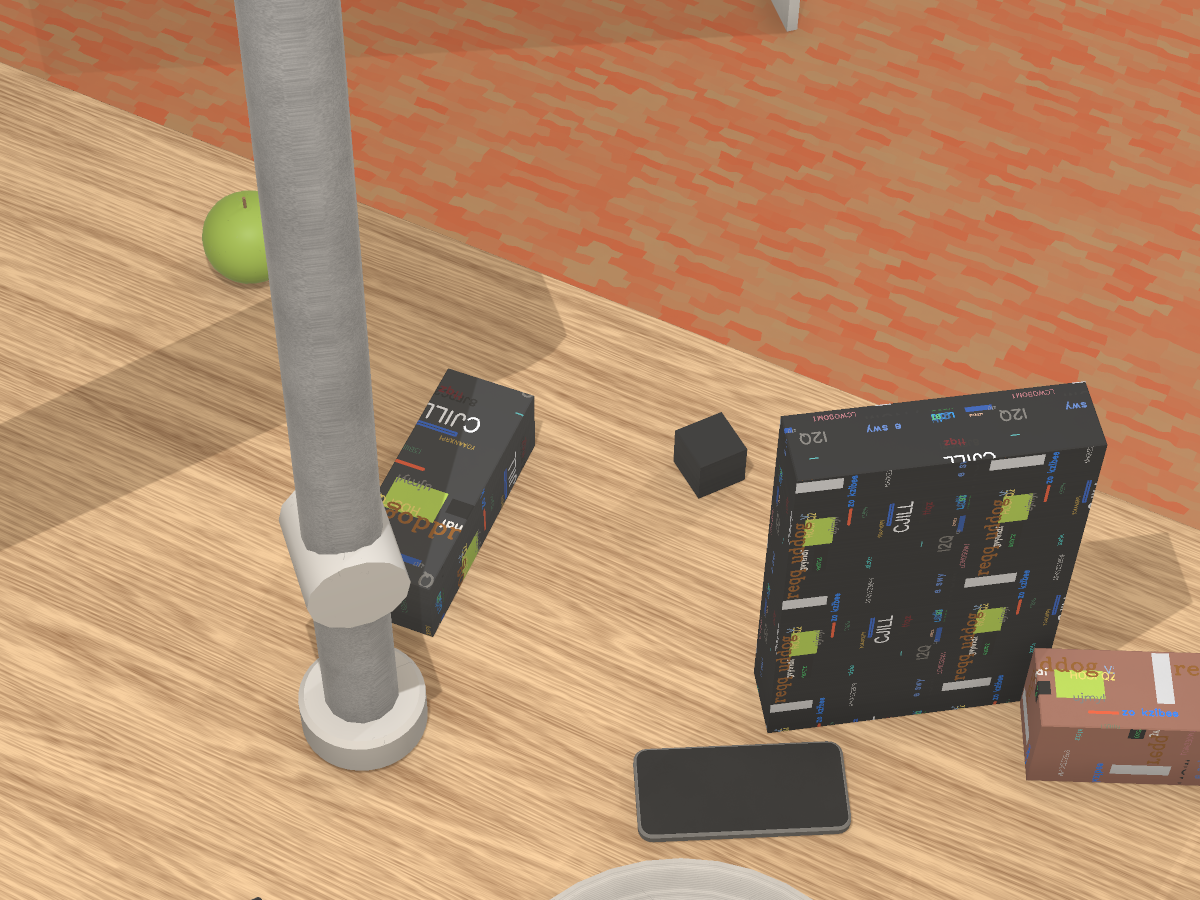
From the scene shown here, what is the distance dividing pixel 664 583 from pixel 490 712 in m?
0.161

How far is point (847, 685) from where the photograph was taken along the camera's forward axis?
1.662 m

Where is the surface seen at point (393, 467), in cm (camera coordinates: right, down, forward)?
(-14.5, 1.2, 175.8)

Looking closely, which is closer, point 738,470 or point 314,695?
point 314,695

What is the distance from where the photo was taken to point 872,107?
10.232 ft

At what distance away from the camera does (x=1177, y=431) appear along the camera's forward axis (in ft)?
9.210

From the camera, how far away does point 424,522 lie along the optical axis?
5.672 ft

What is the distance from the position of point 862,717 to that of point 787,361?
120.2cm

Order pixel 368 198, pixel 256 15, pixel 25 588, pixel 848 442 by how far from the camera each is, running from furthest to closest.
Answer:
pixel 368 198 > pixel 25 588 > pixel 848 442 > pixel 256 15

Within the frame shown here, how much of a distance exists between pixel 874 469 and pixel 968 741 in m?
0.299

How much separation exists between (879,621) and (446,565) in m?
0.307

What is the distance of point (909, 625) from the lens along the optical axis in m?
1.615

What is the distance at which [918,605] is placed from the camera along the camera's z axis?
5.243ft

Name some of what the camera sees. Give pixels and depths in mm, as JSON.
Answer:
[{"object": "box", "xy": [453, 487], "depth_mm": 1747}]

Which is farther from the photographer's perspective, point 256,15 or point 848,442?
point 848,442

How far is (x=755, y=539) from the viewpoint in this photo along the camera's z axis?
5.891ft

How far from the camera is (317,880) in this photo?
1.625m

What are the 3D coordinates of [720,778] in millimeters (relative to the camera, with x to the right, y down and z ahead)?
(80, 219, 1665)
